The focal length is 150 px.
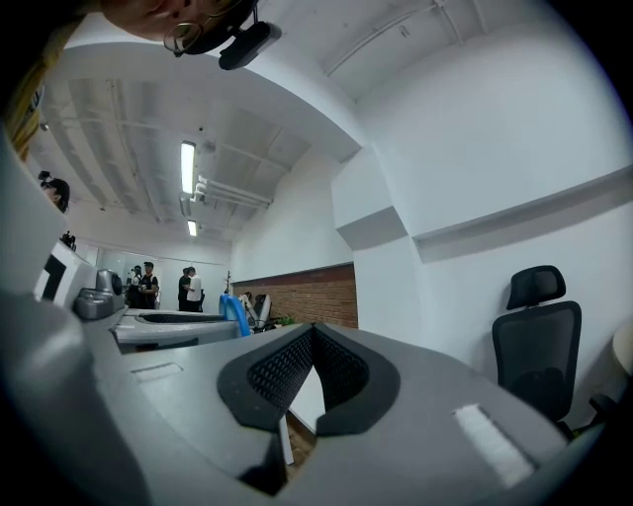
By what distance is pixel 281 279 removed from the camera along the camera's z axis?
2202 millimetres

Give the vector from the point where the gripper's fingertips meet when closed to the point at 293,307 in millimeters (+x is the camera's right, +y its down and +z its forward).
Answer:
(-325, 716, 1761)

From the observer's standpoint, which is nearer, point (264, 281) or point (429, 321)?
point (429, 321)

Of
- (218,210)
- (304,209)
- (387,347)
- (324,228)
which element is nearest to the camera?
(387,347)

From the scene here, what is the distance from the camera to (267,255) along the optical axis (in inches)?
93.53

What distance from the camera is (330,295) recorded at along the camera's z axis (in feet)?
4.64

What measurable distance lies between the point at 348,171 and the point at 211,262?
221.44 inches

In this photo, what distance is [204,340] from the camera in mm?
80

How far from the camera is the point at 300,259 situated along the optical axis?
5.412 feet

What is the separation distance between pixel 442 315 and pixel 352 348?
3.330 ft

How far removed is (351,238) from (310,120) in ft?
2.59

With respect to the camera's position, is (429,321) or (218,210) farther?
(218,210)

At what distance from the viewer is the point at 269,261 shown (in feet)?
7.51

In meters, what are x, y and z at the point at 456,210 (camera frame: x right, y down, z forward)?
(0.708, -0.201, 0.596)

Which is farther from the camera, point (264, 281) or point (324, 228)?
point (264, 281)

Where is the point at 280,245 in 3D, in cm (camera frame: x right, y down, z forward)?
(-53.9, -5.0, 207.0)

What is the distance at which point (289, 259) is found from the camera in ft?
5.99

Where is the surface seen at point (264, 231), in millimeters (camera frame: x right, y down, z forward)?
(-998, -321, 2661)

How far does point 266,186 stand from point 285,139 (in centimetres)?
109.7

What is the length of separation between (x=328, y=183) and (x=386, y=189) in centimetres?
83.0

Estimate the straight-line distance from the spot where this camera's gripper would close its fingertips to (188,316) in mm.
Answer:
118

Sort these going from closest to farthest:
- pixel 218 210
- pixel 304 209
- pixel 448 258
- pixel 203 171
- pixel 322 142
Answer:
pixel 448 258 → pixel 322 142 → pixel 304 209 → pixel 203 171 → pixel 218 210

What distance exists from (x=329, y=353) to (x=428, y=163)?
1081mm

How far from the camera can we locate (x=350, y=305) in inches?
48.29

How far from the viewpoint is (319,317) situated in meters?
1.48

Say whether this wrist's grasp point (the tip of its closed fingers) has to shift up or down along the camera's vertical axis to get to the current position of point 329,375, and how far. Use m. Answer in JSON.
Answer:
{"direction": "down", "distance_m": 0.022}

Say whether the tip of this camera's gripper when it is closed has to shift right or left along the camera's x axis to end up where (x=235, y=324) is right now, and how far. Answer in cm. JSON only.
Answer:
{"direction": "left", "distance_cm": 6.3}
